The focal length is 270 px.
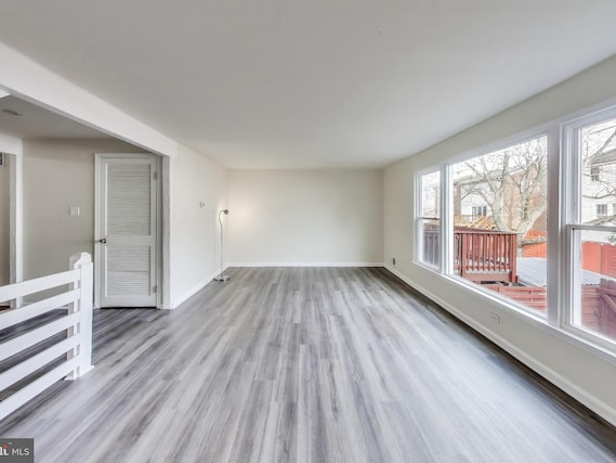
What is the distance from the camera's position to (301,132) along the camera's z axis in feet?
11.5

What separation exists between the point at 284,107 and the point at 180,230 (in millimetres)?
2526

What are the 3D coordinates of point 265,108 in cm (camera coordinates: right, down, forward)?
(-42, -120, 268)

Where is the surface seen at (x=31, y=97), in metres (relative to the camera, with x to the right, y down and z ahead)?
(-1.91, -0.93, 1.87)

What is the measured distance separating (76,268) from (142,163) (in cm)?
203

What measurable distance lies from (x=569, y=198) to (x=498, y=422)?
1.73 m

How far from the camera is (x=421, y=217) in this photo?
15.9 feet

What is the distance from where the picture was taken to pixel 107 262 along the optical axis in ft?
12.4

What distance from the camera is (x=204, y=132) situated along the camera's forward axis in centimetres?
349

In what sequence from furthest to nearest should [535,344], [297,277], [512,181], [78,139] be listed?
[297,277]
[78,139]
[512,181]
[535,344]

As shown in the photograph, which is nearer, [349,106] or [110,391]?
[110,391]

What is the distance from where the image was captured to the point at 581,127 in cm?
206

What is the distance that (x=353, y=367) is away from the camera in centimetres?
238

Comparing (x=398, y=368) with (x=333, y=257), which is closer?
(x=398, y=368)

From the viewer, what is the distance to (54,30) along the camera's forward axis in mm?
1517

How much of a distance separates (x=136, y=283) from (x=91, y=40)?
3.13m

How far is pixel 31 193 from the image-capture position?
12.1 ft

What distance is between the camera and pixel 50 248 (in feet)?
12.2

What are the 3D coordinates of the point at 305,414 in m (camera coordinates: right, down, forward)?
(-0.02, 1.21, 1.81)

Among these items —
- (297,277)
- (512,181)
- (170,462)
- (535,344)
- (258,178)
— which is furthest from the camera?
(258,178)

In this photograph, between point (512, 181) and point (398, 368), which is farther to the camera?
point (512, 181)

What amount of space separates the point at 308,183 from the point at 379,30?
5.28 metres

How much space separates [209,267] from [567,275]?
5.18 metres
